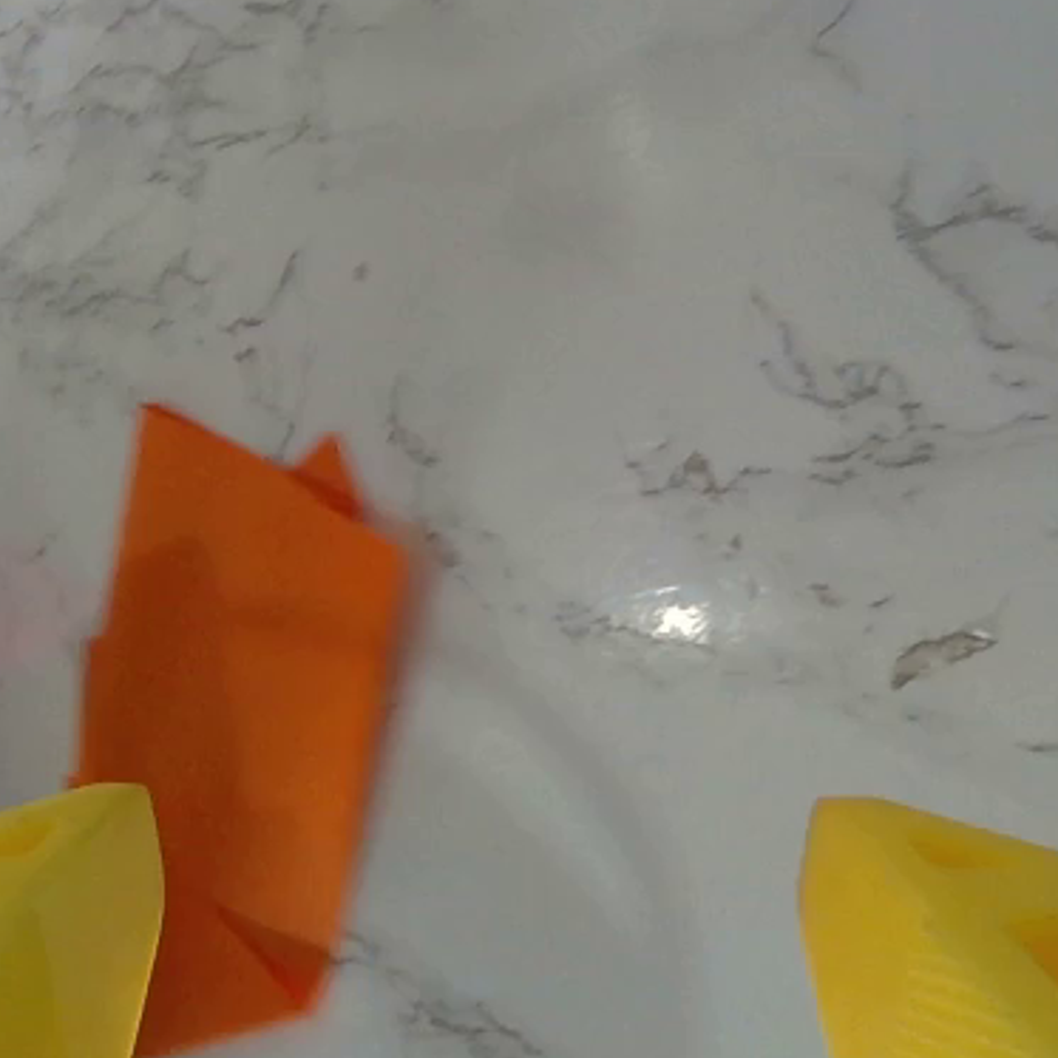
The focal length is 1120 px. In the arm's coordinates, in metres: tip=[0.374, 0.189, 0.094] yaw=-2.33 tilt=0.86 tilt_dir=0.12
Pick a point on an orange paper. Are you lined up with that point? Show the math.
Orange paper: pixel (239, 656)
Going straight down, the gripper lands at: (873, 715)
Error right in the picture ≈ -0.142 m
Error up in the picture ≈ -0.005 m (measured parallel to the ground, though from here the point appears above the landing spot)
Picture right, in the arm's axes = (cos(yaw), sin(yaw)) = (cos(-2.33), sin(-2.33)) = (-0.688, -0.725)
Picture up, in the arm's axes = (-sin(yaw), cos(yaw)) = (0.725, -0.688)
Move = error right * picture right + error up * picture up = -0.142 * (-0.688, -0.725) + (-0.005) * (0.725, -0.688) = (0.094, 0.106) m
Goal = tip + move = (0.374, 0.189) + (0.094, 0.106) = (0.468, 0.295) m
Distance to move = sqrt(0.094^2 + 0.106^2) = 0.142 m
Lined up (within 0.02 m)? 0.142 >= 0.02, so no
